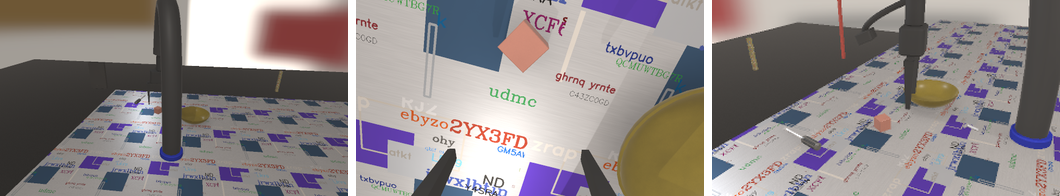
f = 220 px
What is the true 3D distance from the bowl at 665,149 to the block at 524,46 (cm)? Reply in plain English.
The distance of the bowl at 665,149 from the block at 524,46 is about 19.9 cm.
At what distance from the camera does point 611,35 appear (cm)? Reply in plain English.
In camera coordinates, point 611,35 has a depth of 20.5 cm.
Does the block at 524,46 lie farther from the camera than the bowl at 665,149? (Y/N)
N
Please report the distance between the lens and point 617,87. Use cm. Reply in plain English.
Point 617,87 lies at roughly 22.4 cm from the camera.
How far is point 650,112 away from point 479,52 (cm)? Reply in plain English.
In the real scene, point 650,112 and point 479,52 are separated by 17.0 cm, point to point.
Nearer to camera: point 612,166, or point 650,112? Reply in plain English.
In the depth comparison of point 612,166 and point 650,112, the closer one is point 650,112.
